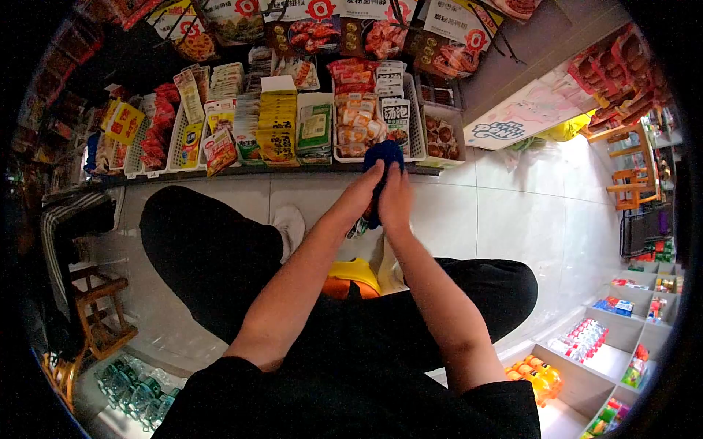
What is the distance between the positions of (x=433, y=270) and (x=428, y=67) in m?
0.518

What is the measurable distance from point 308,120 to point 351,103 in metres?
0.121

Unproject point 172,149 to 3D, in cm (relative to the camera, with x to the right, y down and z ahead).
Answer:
(-54.0, -19.4, 51.3)

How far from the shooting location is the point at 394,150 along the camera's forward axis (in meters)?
0.368

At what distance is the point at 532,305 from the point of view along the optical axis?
29.1 cm

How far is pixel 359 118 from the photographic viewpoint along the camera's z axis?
53.3 centimetres

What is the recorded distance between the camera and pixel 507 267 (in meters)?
0.335

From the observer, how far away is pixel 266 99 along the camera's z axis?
0.469 meters

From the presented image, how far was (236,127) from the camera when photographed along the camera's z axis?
48.1 cm

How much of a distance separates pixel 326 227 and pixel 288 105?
13.22 inches

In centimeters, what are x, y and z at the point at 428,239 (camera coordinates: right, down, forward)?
(28.3, 9.7, 75.8)

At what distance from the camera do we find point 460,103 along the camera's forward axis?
1.897 feet

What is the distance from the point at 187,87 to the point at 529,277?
38.43 inches

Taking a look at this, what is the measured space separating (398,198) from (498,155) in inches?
31.10

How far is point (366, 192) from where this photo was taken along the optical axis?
13.39 inches

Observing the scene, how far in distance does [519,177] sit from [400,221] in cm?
92.6

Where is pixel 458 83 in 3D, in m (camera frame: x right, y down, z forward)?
(0.351, -0.413, 0.569)

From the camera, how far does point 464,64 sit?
441mm
